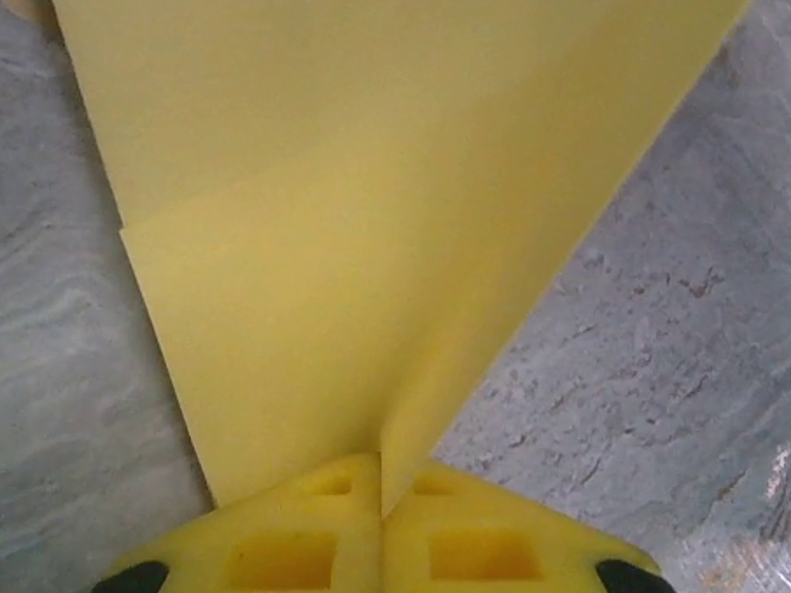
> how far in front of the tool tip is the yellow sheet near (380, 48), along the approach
2.6cm
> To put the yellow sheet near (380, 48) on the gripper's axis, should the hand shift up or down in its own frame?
up
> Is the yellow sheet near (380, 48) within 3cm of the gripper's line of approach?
nope
